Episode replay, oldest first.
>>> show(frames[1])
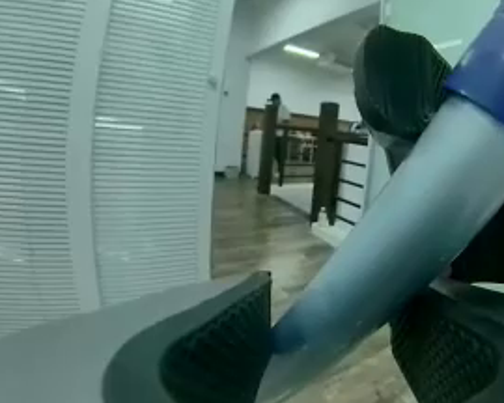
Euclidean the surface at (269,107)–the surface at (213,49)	117.4 inches
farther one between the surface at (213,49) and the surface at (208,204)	the surface at (208,204)
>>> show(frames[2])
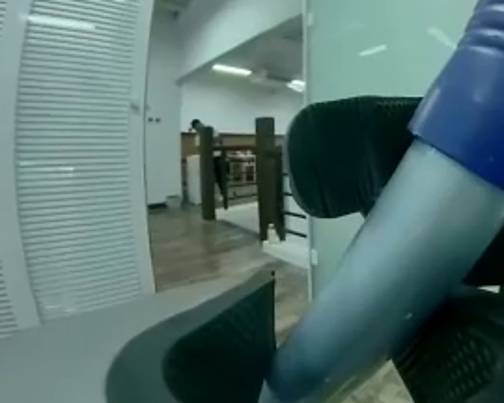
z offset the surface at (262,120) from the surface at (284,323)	43.7 inches
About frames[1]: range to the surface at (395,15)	46.5 inches
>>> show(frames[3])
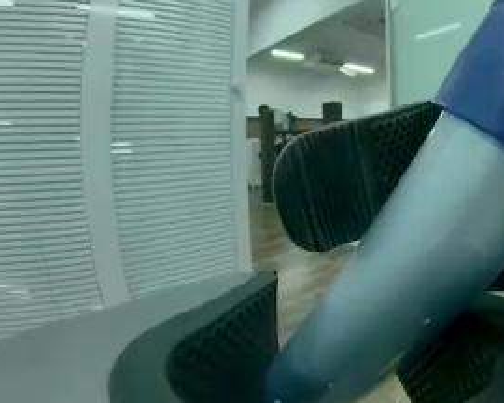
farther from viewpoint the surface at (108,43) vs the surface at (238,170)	the surface at (238,170)
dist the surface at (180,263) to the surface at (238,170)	15.1 inches
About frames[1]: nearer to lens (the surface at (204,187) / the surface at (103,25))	the surface at (103,25)
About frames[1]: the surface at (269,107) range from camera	151.8 inches
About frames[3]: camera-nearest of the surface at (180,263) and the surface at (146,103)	the surface at (146,103)
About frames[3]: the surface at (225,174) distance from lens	40.0 inches
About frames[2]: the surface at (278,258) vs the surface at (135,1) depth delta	65.7 inches
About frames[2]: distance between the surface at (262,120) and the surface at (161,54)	119.5 inches
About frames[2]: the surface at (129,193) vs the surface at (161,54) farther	the surface at (161,54)
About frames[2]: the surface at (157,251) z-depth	118.0 inches
